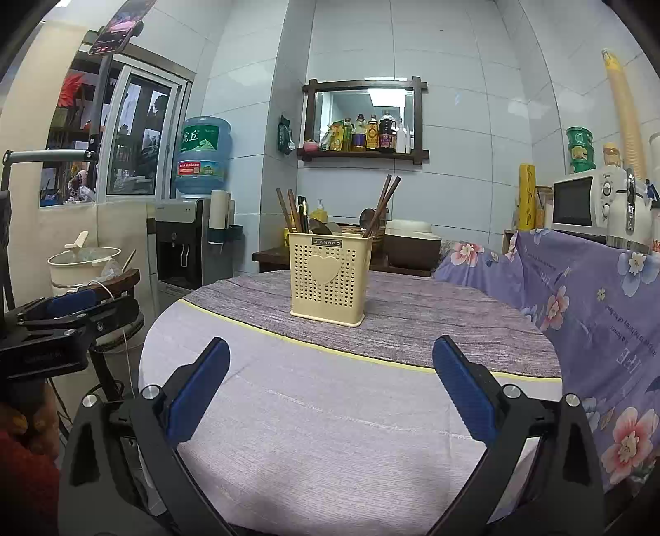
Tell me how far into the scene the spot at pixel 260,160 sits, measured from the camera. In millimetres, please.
Roughly 1129mm from the viewpoint.

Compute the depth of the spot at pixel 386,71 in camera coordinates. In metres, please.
Estimated at 1.220m.

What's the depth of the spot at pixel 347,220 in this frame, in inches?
57.9in from the camera.

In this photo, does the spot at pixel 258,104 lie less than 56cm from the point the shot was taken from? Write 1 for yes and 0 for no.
0

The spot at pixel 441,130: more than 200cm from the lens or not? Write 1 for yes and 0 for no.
0

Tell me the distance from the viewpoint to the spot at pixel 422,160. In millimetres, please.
It's about 1283mm away.

